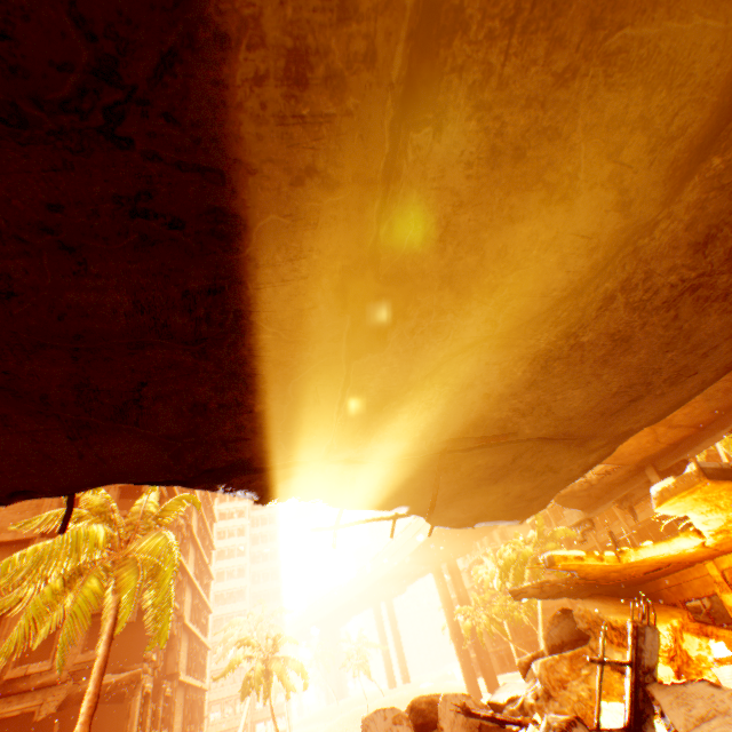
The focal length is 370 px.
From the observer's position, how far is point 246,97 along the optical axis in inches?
31.0

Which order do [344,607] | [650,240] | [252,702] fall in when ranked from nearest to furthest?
[650,240], [252,702], [344,607]

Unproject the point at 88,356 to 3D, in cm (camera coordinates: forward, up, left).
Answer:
(120, 3, 91)

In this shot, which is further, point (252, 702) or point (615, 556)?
point (252, 702)

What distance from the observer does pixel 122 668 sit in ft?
59.1

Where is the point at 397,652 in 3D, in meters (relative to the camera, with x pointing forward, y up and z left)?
(66.69, -52.20, -5.73)

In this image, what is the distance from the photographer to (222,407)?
158 centimetres

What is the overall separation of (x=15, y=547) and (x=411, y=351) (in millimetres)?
25978

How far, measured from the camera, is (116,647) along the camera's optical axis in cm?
2370

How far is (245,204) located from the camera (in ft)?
3.10

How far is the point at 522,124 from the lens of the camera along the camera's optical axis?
36.8 inches

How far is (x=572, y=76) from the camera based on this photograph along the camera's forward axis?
34.1 inches

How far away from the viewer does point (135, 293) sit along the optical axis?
3.43 ft

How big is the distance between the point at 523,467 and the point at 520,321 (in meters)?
1.77

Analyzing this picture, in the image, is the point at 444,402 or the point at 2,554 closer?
the point at 444,402

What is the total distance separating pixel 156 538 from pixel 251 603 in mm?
55802

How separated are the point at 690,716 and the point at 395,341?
19.6 feet

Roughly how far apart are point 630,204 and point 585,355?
0.77 metres

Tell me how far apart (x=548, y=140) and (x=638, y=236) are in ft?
1.85

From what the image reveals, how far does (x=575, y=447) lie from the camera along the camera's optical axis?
8.80 feet

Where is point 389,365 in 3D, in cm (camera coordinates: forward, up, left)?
(152, 0, -10)

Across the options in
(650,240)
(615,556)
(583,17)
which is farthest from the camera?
(615,556)

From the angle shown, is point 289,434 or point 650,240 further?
point 289,434
